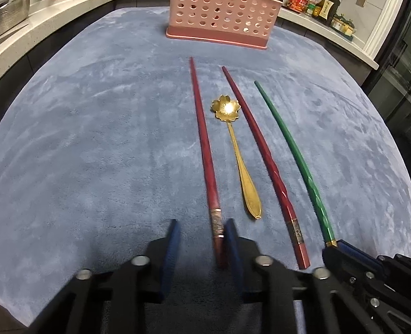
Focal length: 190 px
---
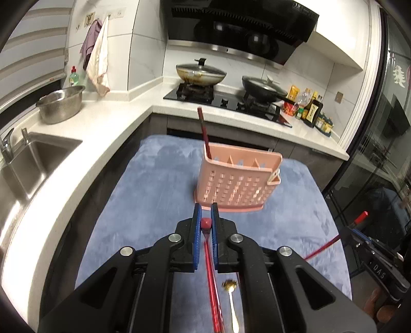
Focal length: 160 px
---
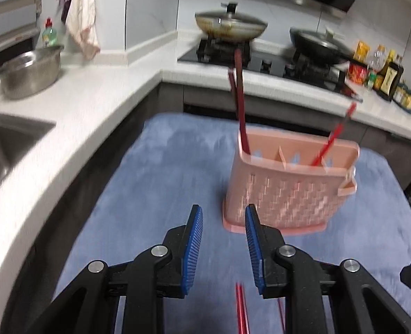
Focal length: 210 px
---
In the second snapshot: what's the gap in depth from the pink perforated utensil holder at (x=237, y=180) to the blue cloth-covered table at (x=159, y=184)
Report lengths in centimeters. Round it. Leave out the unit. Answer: 9
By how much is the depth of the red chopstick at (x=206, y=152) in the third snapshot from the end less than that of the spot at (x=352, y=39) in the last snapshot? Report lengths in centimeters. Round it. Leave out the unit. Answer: 71
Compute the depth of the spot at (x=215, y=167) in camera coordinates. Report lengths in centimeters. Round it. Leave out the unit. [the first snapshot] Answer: 15
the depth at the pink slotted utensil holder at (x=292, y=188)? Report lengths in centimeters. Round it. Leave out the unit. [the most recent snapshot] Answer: 24
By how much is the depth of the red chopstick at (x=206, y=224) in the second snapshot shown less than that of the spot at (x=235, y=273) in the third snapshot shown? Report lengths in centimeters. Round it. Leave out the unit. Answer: 16
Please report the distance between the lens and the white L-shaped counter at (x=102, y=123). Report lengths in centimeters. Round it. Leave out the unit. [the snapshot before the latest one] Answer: 49
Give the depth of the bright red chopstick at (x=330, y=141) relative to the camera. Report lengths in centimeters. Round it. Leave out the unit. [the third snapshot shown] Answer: 26
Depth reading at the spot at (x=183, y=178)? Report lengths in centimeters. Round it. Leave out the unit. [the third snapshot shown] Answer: 39
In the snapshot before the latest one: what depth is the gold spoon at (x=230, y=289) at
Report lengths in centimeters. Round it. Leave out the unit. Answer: 23
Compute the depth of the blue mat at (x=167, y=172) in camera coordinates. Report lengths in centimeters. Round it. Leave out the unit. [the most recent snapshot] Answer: 40
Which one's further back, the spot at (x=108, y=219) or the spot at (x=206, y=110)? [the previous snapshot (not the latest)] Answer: spot at (x=206, y=110)
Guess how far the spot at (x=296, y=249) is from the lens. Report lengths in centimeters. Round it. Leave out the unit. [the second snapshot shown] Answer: 31
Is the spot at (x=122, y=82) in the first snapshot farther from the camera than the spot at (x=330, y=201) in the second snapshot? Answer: Nope
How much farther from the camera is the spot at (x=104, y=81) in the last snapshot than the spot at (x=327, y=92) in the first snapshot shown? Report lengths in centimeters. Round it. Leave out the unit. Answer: 29
